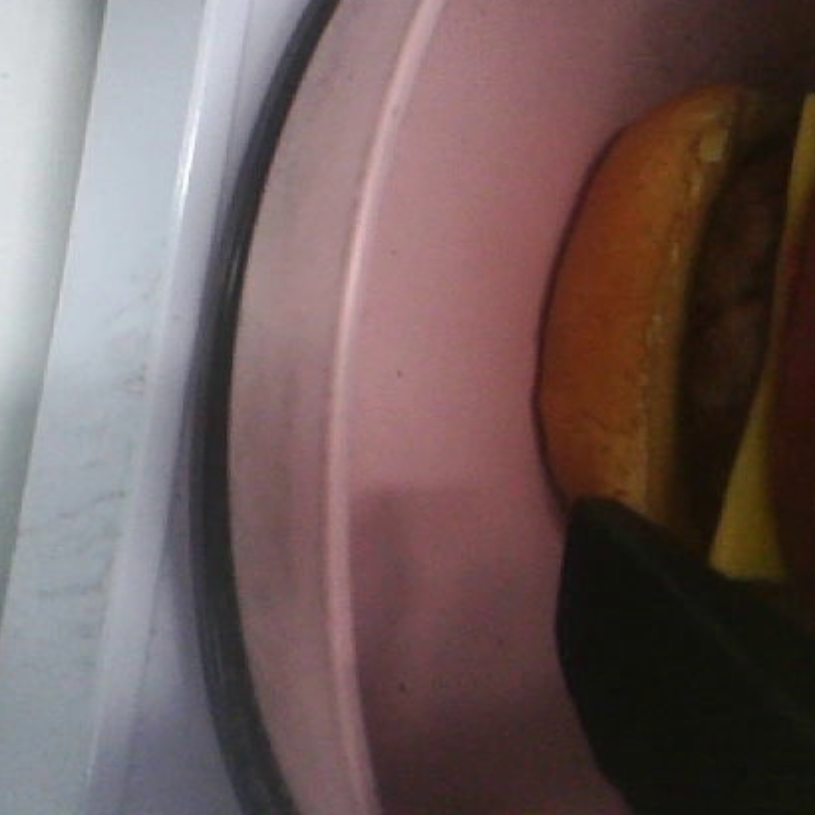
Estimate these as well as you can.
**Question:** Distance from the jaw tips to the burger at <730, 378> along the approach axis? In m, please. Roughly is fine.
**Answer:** 0.04

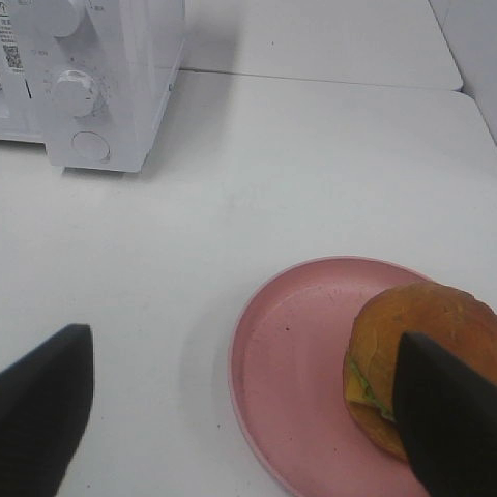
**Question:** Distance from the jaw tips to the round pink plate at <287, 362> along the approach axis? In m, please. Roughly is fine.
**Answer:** 0.22

